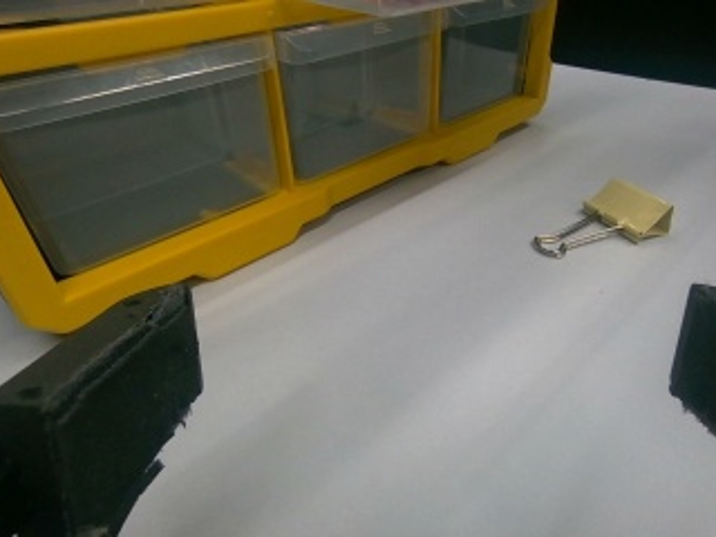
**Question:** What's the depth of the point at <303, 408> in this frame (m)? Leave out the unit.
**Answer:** 0.187

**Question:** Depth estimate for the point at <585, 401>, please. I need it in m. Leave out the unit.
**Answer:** 0.181

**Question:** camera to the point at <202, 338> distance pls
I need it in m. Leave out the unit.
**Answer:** 0.220

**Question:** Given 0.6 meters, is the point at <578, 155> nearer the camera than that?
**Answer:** Yes.

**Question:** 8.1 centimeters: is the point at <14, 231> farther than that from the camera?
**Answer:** Yes.

